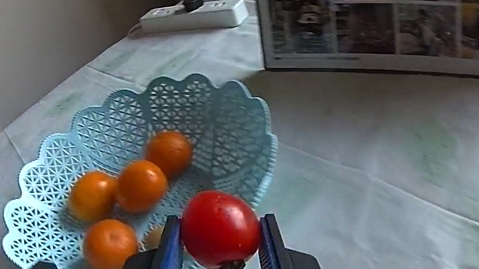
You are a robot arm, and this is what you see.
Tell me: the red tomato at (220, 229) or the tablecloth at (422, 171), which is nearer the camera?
red tomato
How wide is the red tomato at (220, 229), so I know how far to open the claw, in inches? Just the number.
1.1
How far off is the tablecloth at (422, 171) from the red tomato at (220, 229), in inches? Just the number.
7.5
